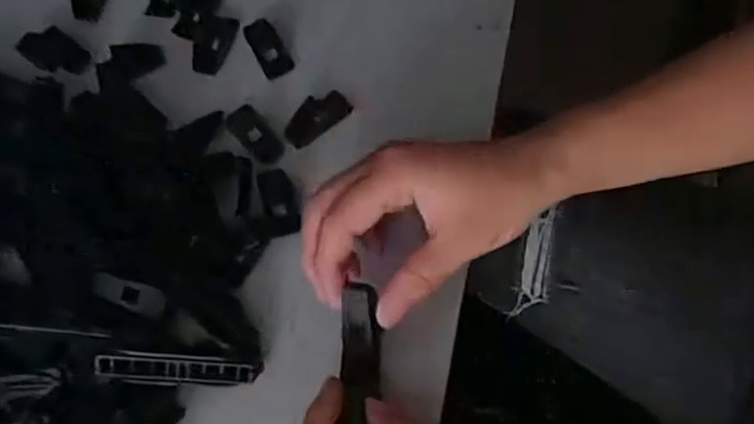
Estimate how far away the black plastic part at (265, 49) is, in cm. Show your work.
Edges: (254, 21), (283, 75)
True span ≈ 3.8 cm
Apparent span = √((283 − 254)² + (75 − 21)²) = 61 px
Focal length ≈ 650 px
Depth = focal length × true span / apparent span = 650 × 3.8 / 61 = 40.5 cm
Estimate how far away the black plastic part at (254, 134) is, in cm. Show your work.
Edges: (233, 111), (278, 160)
True span ≈ 3.9 cm
Apparent span = √((278 − 233)² + (160 − 111)²) = 67 px
Depth = focal length × true span / apparent span = 650 × 3.9 / 67 = 37.8 cm
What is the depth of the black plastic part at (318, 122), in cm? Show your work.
Edges: (285, 137), (344, 95)
True span ≈ 4.3 cm
Apparent span = √((344 − 285)² + (137 − 95)²) = 72 px
Depth = focal length × true span / apparent span = 650 × 4.3 / 72 = 38.8 cm
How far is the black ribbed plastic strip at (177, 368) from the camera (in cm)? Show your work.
Edges: (94, 365), (258, 375)
True span ≈ 8.2 cm
Apparent span = √((258 − 94)² + (375 − 365)²) = 164 px
Depth = focal length × true span / apparent span = 650 × 8.2 / 164 = 32.5 cm
